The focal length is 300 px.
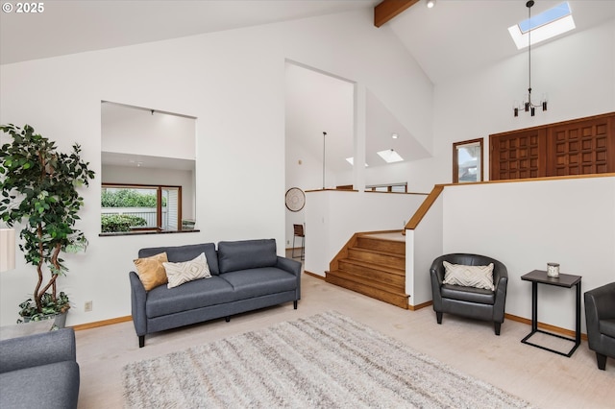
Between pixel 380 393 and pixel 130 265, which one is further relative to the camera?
pixel 130 265

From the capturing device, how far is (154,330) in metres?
2.88

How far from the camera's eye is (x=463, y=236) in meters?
4.05

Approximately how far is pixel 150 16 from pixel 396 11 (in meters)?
4.34

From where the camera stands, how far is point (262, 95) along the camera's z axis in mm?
4484

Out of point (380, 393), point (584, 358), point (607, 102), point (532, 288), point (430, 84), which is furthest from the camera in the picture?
point (430, 84)

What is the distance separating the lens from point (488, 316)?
123 inches

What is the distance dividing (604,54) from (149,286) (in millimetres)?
7381

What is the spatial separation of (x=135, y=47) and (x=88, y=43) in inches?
19.4

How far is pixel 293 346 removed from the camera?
2.83 meters

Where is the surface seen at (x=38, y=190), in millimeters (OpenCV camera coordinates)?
(-2428, -126, 2670)

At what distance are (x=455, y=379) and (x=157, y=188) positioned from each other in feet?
12.4

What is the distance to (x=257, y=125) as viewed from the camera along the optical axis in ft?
14.5

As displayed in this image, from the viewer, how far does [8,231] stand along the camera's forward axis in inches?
70.7

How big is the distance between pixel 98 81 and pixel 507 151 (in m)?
6.88

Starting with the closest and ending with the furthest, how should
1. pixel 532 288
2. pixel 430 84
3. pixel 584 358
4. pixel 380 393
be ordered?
pixel 380 393 < pixel 584 358 < pixel 532 288 < pixel 430 84

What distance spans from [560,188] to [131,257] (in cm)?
491

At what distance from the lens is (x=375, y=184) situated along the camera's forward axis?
8.59 metres

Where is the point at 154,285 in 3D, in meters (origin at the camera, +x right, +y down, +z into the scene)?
(-1.62, 0.86, 3.12)

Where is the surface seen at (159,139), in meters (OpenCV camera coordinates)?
(-1.88, -0.82, 3.75)

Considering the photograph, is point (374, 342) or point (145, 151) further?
point (145, 151)

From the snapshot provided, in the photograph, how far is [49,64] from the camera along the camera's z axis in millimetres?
3043

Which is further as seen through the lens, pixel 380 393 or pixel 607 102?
pixel 607 102
